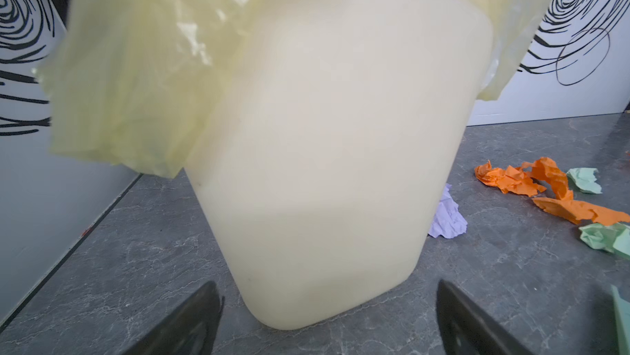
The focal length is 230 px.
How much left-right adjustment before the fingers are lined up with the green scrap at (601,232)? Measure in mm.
right 311
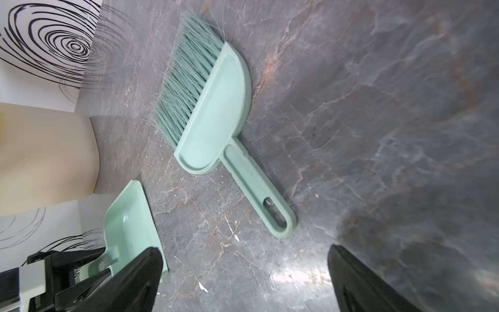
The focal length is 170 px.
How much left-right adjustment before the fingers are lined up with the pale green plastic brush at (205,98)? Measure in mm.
left 33
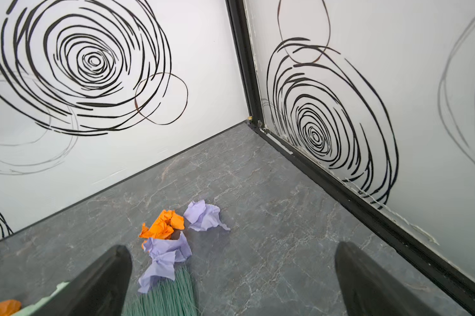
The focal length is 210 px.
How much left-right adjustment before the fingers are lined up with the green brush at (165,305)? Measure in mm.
left 78
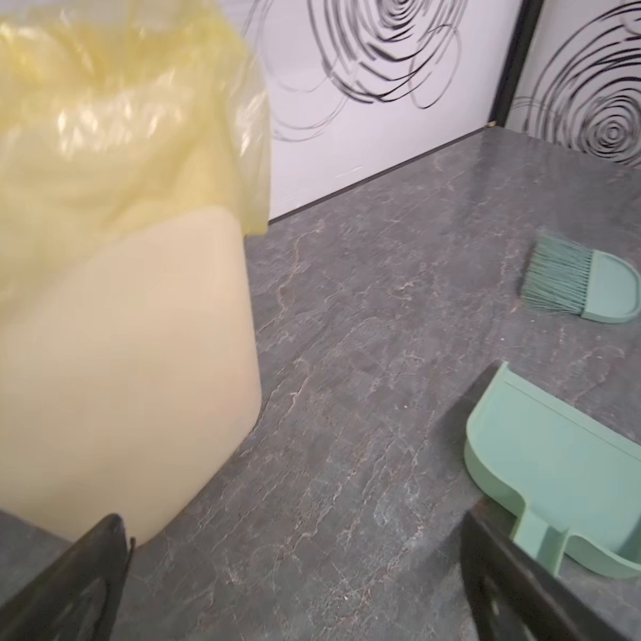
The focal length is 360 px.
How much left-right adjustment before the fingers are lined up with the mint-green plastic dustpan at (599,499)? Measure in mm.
right 236
